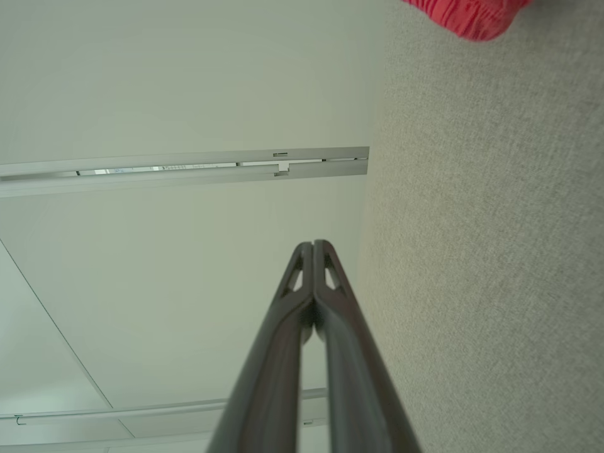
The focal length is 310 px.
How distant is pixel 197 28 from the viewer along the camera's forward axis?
0.60 m

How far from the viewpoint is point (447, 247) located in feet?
0.74

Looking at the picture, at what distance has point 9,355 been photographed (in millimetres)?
952

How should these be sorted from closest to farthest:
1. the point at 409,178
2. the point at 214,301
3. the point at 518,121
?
1. the point at 518,121
2. the point at 409,178
3. the point at 214,301

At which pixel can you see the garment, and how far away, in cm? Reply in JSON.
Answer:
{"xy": [466, 16], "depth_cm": 12.9}

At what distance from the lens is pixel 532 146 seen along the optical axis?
14.9 cm

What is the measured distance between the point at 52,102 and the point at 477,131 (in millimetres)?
783

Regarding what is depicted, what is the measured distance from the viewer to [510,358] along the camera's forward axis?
172 millimetres

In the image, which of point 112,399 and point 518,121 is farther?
point 112,399

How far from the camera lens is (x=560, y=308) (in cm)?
14.0

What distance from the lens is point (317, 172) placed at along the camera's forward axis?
787mm

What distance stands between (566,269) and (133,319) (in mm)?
1062

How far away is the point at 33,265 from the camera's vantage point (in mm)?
818

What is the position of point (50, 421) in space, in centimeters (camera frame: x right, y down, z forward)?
(-96.6, 74.9, 114.8)

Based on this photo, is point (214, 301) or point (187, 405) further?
point (187, 405)

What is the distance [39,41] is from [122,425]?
134.1cm

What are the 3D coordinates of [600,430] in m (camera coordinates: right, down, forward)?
(0.127, 0.087, 0.125)

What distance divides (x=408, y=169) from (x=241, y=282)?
28.90 inches
